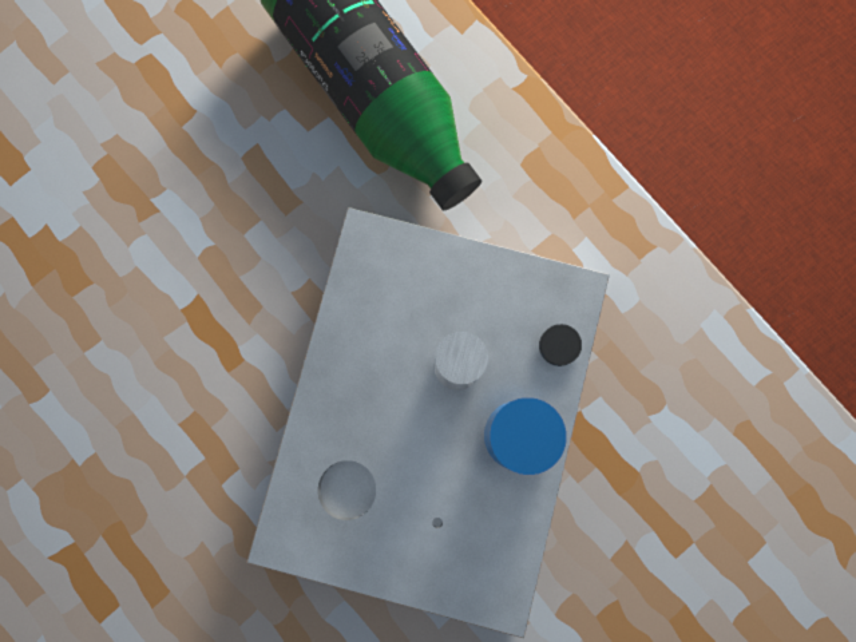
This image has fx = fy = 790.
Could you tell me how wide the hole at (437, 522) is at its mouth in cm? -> 0.6
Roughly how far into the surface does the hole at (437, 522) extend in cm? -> 0.7
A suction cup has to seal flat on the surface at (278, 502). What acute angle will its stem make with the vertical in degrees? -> 0
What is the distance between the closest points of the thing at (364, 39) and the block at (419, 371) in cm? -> 1.5
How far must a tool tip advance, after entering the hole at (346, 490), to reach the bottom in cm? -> 1.3
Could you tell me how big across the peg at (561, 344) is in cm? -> 2.4
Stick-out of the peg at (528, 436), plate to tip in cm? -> 4.3
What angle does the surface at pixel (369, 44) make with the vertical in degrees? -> 84
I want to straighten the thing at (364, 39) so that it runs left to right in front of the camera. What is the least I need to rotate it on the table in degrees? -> 54
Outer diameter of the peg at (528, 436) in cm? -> 3.9
